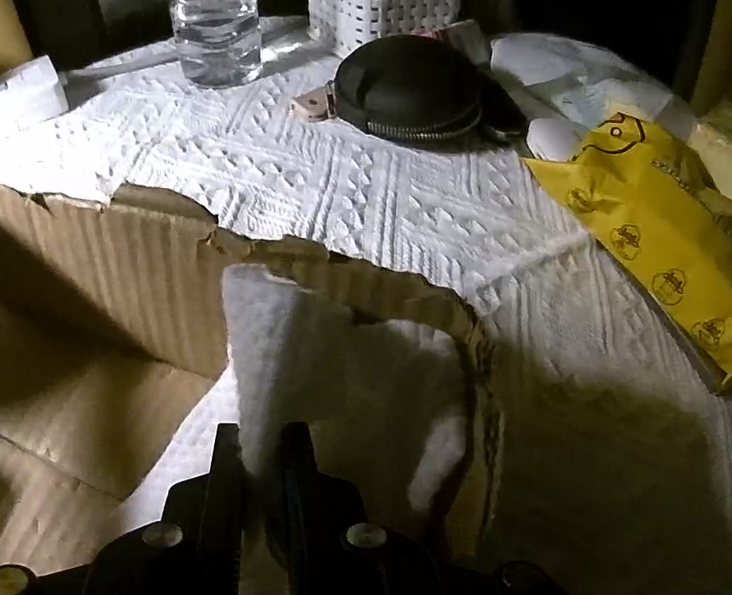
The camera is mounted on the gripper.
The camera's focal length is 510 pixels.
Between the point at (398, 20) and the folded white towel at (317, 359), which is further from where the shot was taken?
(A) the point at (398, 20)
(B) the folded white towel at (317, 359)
A
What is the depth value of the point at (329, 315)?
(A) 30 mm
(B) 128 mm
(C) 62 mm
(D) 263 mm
B
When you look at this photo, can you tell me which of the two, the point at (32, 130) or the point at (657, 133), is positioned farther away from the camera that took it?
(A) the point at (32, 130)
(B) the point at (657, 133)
A
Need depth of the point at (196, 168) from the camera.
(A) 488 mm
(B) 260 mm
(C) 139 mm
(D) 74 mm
B
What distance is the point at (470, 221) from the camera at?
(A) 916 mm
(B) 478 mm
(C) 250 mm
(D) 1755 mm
C
